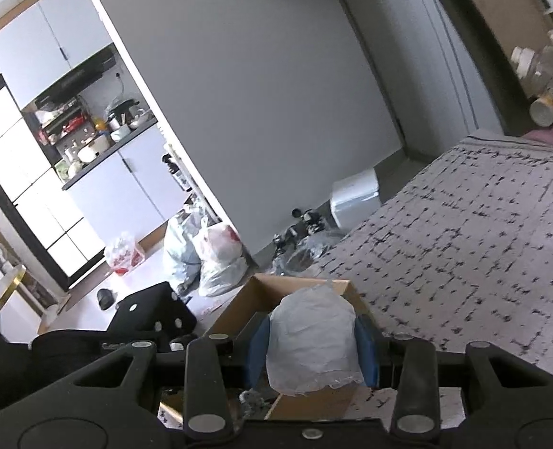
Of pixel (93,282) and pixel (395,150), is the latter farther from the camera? no
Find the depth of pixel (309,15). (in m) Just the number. 1.32
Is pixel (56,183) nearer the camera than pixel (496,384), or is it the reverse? pixel (496,384)
